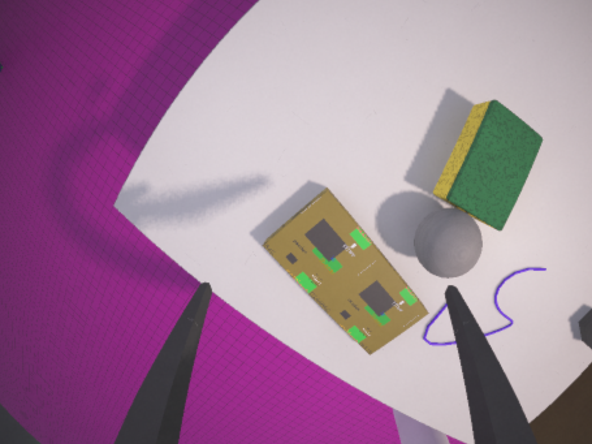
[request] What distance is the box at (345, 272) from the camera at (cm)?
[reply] Somewhere near 23.7 cm.
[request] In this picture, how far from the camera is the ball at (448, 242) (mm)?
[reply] That's 191 mm.
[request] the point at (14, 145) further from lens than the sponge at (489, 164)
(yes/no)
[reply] Yes.
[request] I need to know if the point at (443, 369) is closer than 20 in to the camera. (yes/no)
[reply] Yes.
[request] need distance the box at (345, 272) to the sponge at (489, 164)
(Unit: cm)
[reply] Close to 14.5 cm.
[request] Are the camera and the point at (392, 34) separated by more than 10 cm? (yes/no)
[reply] Yes.
